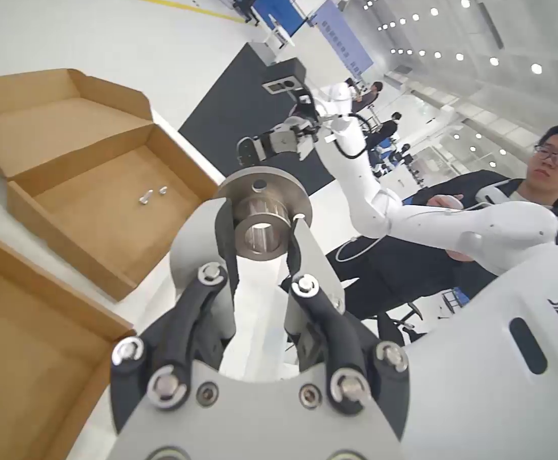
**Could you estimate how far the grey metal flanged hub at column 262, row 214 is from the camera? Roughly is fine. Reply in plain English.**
Relative to the camera, the grey metal flanged hub at column 262, row 214 sits at a depth of 12 cm.

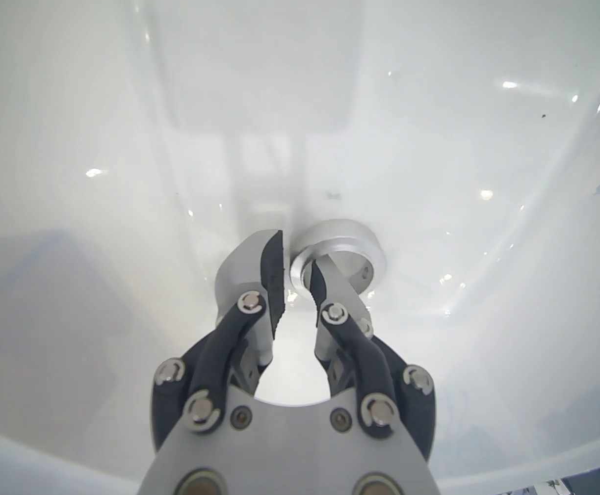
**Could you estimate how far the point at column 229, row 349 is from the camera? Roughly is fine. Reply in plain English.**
Relative to the camera, the point at column 229, row 349 sits at a depth of 7 cm.

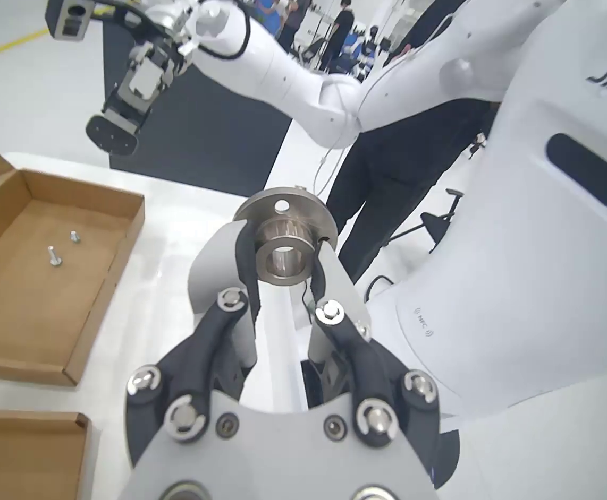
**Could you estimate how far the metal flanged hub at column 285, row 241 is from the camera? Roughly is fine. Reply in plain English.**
Relative to the camera, the metal flanged hub at column 285, row 241 sits at a depth of 13 cm.

